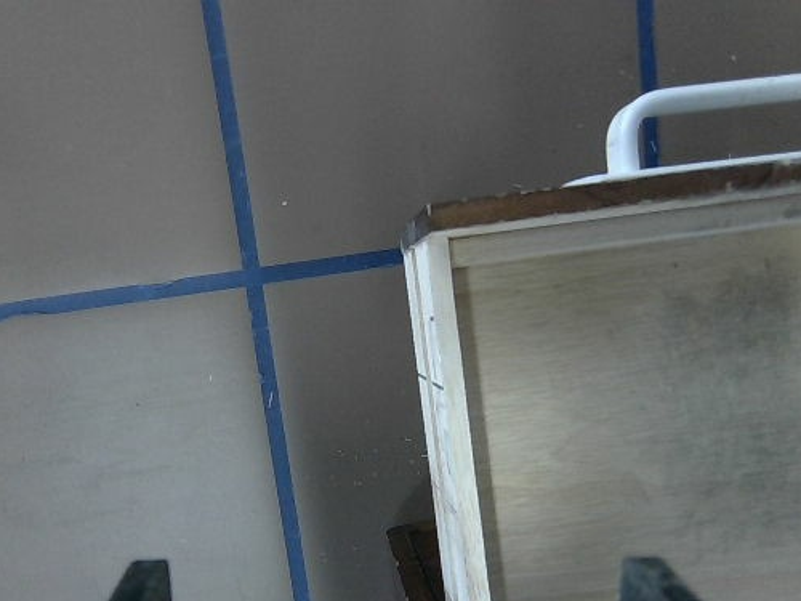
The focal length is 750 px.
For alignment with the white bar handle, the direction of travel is right.
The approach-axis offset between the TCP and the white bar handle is 6.2 inches.
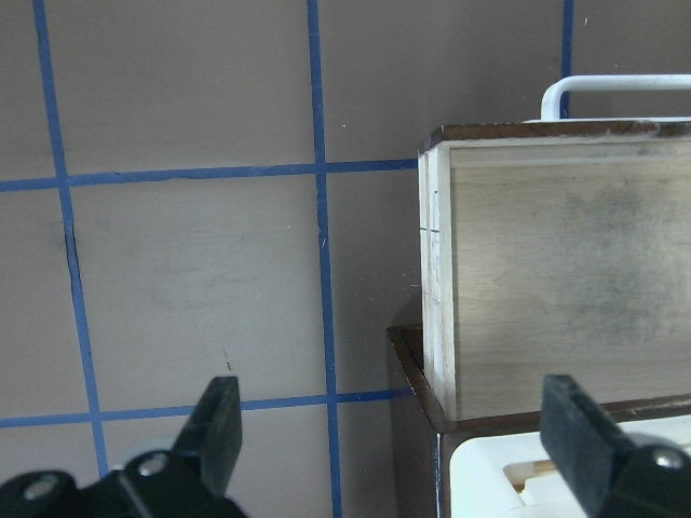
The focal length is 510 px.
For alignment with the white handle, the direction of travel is right.
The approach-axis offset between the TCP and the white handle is 8.8 inches.
